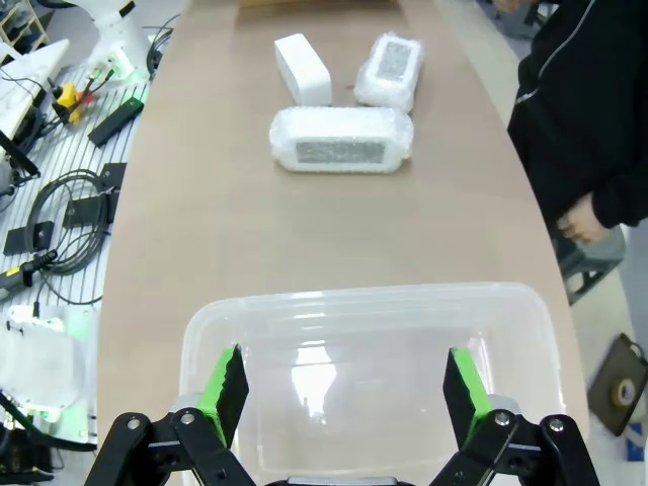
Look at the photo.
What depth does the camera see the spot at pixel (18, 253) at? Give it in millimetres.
Approx. 595 mm.
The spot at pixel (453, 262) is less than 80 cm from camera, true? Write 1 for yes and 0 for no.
1
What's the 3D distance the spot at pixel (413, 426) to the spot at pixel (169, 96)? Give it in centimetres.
Approx. 62 cm.
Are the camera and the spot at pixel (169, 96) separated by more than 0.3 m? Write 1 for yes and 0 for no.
1
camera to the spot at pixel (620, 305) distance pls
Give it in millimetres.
Approx. 1295 mm.
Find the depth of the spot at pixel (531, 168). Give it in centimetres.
Approx. 65 cm.
